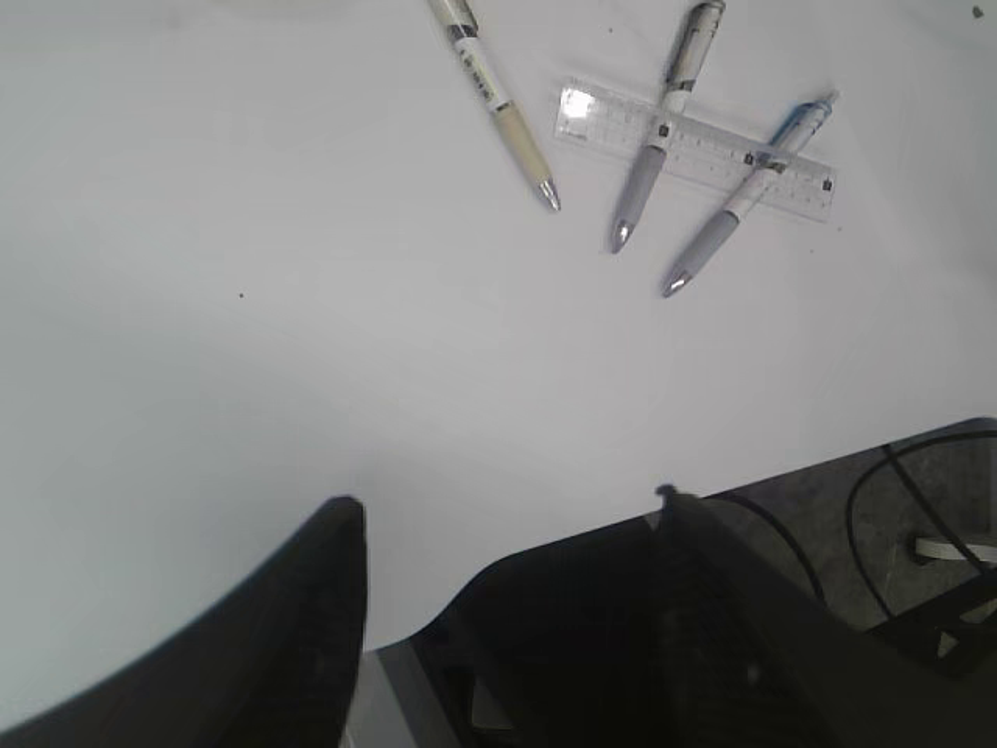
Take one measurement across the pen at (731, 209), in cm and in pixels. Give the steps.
Actual span ≈ 13.6 cm
Opposite edges: (664, 291), (826, 97)
Span in the image = √((826 − 664)² + (291 − 97)²) = 253 px
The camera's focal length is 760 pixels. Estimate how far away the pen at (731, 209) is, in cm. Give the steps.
Depth = focal length × actual span / span in the image = 760 × 13.6 / 253 = 40.9 cm
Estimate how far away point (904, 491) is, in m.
1.406
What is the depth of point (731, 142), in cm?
39.6
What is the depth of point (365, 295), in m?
0.347
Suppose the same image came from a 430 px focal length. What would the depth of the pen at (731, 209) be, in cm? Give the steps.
Depth = focal length × actual span / span in the image = 430 × 13.6 / 253 = 23.1 cm
